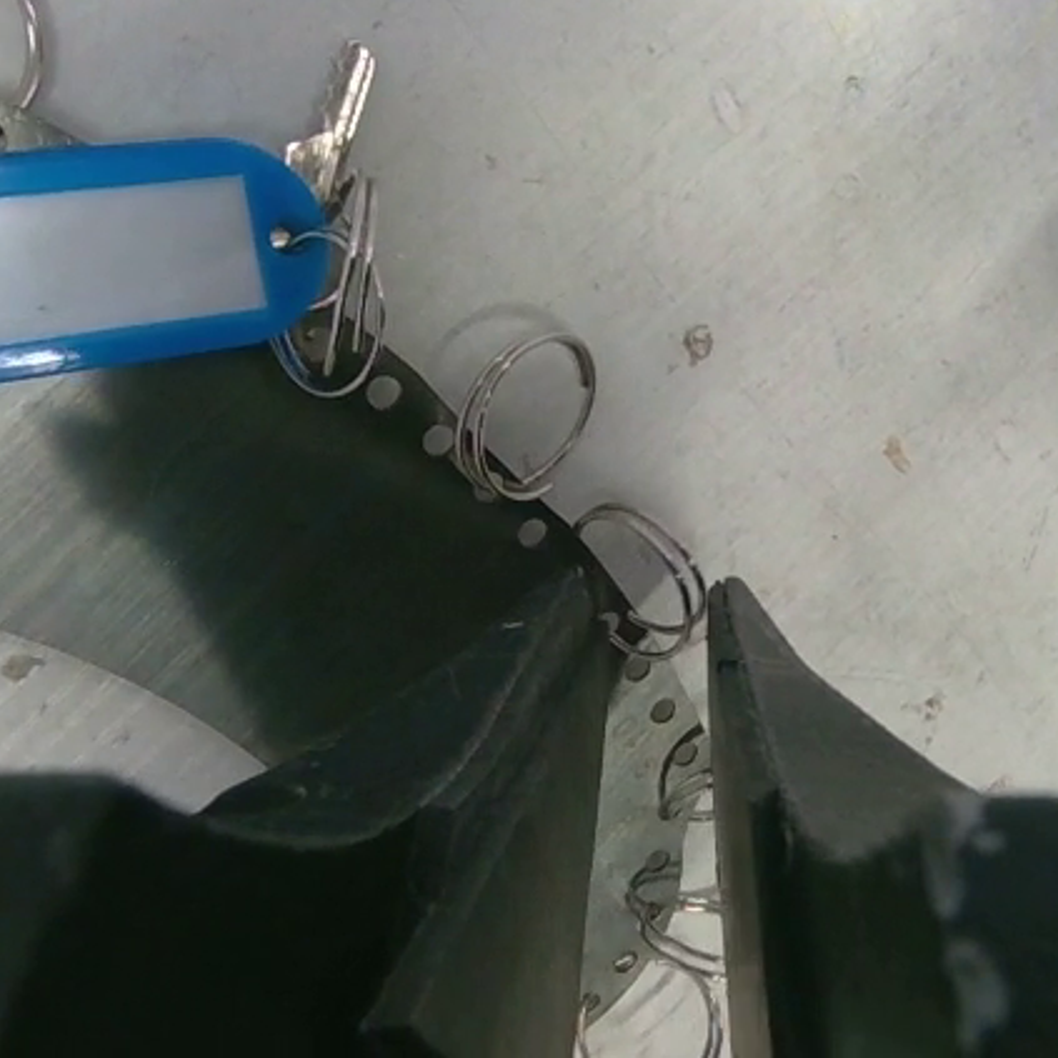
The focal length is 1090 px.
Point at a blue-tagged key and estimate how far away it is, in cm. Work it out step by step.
Location: (103, 256)
Edge pixels: (48, 152), (68, 368)
Apparent span = √((68 - 48)² + (368 - 152)²) = 217 px
True span ≈ 2.2 cm
Depth = focal length × true span / apparent span = 1090 × 2.2 / 217 = 11.1 cm
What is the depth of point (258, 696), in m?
0.140
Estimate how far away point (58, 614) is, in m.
0.126
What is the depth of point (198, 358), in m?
0.126
